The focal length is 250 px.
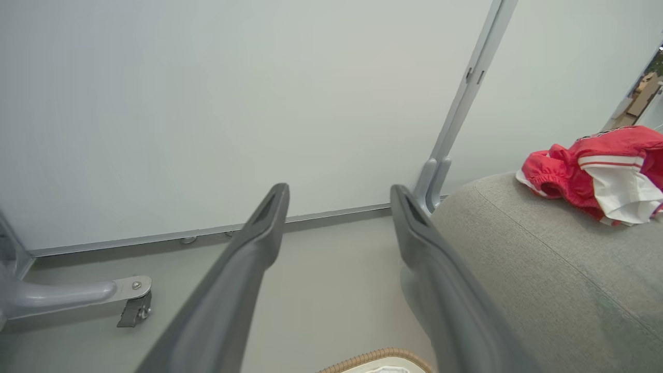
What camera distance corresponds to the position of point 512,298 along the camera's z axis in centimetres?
36.3

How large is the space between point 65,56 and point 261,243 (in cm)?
47.0

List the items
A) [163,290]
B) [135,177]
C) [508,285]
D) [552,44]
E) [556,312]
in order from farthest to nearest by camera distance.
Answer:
1. [552,44]
2. [163,290]
3. [135,177]
4. [508,285]
5. [556,312]

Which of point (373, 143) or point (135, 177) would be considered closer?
point (135, 177)

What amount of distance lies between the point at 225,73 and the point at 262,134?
0.131 meters

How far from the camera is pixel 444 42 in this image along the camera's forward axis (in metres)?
0.560

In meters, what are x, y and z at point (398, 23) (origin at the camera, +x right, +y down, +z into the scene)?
(0.131, -0.305, 0.493)

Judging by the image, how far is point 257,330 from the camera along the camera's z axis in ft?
1.605

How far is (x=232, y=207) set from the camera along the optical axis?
0.579 m

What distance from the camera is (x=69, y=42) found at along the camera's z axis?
318 mm

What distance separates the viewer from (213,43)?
39.1cm

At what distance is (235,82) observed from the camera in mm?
435

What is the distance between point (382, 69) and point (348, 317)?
54.3 centimetres

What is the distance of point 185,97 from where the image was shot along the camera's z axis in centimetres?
41.7

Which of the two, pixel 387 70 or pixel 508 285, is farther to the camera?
pixel 387 70

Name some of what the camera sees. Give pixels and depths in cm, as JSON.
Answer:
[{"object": "grey upright post", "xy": [455, 125], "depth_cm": 72.3}]

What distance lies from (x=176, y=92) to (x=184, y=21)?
0.109 metres

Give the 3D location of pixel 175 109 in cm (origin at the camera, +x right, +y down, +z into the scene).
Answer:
(-26.7, -11.4, 42.1)
